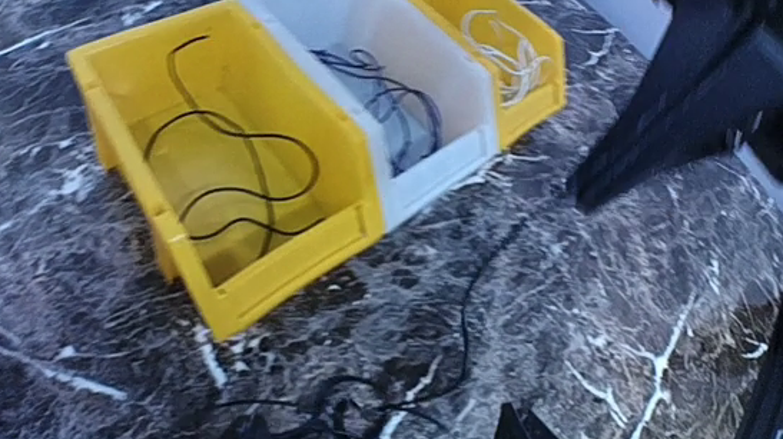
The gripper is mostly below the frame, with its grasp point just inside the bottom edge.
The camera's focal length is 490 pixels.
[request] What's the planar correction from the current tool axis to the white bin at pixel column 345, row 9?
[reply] 2.7 cm left, 5.5 cm up
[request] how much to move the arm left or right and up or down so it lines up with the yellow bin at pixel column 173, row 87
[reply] 14.2 cm left, 1.4 cm up
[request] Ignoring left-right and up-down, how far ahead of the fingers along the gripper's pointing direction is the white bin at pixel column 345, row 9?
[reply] 35.2 cm
